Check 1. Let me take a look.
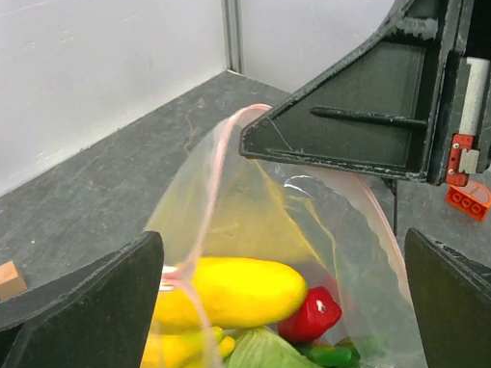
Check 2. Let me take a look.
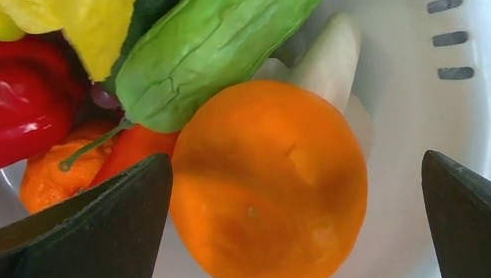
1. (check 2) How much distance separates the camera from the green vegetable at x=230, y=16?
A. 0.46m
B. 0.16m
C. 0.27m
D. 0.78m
B
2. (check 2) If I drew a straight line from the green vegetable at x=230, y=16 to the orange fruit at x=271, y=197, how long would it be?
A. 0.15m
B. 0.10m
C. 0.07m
C
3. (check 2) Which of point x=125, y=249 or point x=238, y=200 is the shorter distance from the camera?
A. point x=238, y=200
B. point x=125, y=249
B
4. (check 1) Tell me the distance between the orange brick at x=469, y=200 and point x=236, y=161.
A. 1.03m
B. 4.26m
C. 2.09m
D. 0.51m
D
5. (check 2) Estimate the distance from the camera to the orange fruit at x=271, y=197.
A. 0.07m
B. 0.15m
B
